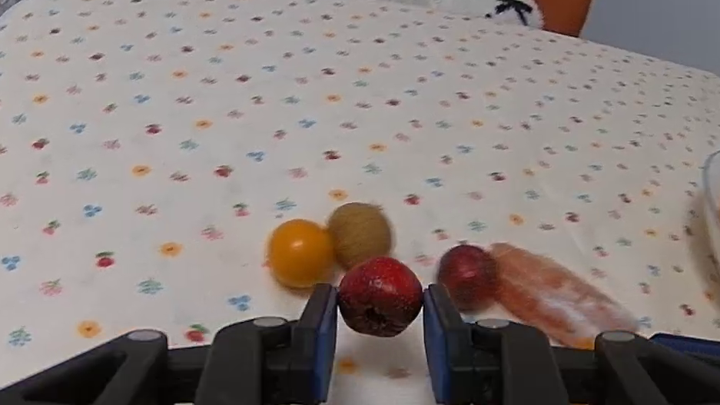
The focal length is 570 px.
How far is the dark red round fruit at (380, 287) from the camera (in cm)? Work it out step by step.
True size ≈ 2.3 cm
Opposite edges: (380, 257), (380, 337)
Apparent size = 337 − 257 = 80 px
Distance from the camera = focal length × true size / apparent size = 570 × 2.3 / 80 = 16.4 cm
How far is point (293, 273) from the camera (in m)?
0.199
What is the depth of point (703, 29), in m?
1.167
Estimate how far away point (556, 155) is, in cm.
34.1
